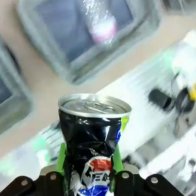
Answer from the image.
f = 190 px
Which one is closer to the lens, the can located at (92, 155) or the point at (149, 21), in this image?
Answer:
the can located at (92, 155)
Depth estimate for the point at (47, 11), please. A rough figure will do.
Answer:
37 cm
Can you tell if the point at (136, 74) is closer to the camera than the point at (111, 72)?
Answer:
nope
